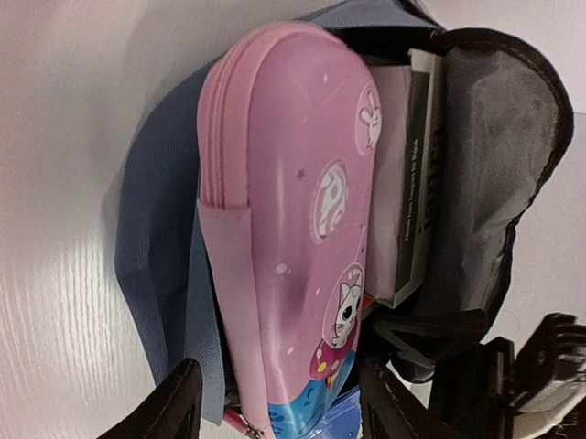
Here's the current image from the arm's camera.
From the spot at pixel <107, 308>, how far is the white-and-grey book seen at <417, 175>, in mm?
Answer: Roughly 188 mm
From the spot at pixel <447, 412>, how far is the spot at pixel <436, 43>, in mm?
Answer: Roughly 237 mm
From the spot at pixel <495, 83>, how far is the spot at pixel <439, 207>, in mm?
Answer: Roughly 87 mm
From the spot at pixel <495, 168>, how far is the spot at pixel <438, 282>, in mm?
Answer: Roughly 90 mm
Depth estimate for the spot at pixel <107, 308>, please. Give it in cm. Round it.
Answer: Roughly 15 cm
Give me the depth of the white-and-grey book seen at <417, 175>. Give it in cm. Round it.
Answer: Roughly 16 cm
